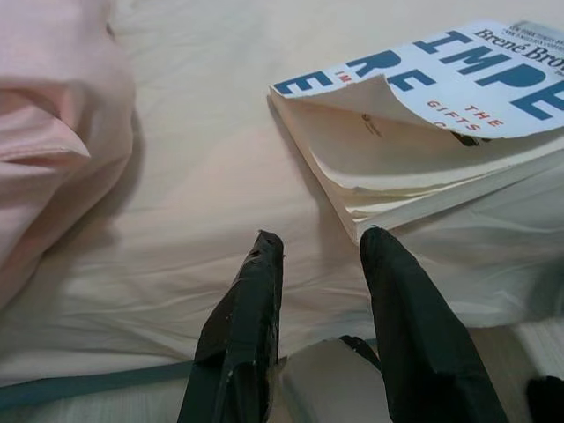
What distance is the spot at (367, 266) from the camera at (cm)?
10.4 centimetres
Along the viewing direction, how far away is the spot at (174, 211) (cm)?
23.3 centimetres
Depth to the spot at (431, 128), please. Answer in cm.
23.5 centimetres
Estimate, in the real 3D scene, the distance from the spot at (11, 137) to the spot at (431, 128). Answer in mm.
225 millimetres
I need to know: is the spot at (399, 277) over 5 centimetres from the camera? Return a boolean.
true
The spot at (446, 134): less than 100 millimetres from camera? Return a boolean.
false
